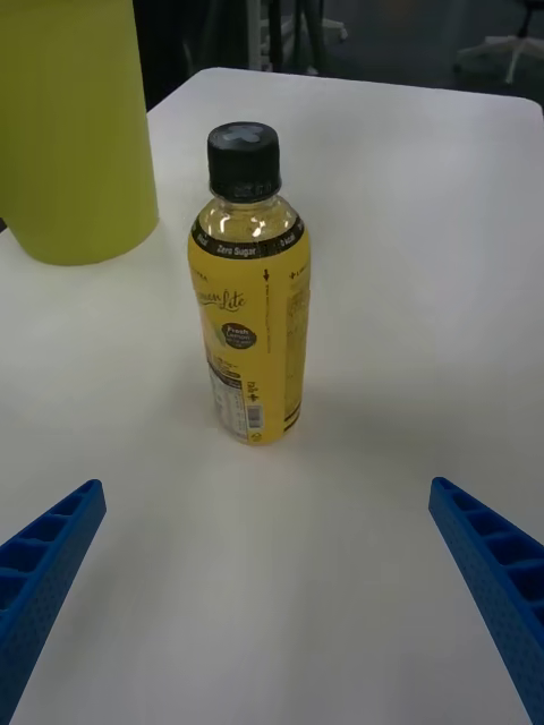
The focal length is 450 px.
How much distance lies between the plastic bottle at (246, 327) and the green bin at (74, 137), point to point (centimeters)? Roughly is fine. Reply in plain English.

Best guess: 26 centimetres.

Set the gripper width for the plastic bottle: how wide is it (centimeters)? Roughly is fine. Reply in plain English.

6 centimetres

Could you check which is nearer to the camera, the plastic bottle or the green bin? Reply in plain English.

The plastic bottle is in front.

